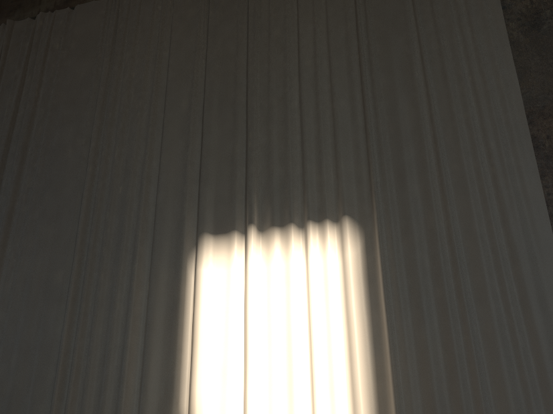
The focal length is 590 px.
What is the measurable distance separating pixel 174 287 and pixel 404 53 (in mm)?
3812

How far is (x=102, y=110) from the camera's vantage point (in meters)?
7.96

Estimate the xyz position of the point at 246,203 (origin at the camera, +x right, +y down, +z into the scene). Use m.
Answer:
(-0.35, -0.03, 6.73)

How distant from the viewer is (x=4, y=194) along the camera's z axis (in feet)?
25.3

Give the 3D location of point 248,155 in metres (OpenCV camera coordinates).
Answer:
(-0.33, -0.59, 6.94)

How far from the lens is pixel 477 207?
19.7 feet

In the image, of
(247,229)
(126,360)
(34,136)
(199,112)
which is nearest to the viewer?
(126,360)

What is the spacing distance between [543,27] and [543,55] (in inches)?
16.1

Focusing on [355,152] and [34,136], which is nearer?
[355,152]

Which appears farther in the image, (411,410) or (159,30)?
(159,30)

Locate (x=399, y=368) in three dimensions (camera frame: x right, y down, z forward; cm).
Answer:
(114, 150, 537)

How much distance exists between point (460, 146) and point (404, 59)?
141 centimetres

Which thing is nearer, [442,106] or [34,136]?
[442,106]

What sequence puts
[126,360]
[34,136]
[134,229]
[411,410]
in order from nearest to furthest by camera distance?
[411,410] < [126,360] < [134,229] < [34,136]

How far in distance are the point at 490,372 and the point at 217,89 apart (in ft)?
15.3

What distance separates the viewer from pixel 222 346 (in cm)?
588

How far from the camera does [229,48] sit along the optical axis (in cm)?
795

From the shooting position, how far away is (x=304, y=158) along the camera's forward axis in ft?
22.2

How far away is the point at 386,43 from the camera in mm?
7329

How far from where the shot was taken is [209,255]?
21.1 feet

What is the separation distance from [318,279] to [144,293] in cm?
198

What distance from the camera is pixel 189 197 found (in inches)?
271

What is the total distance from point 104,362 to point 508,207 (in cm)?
443
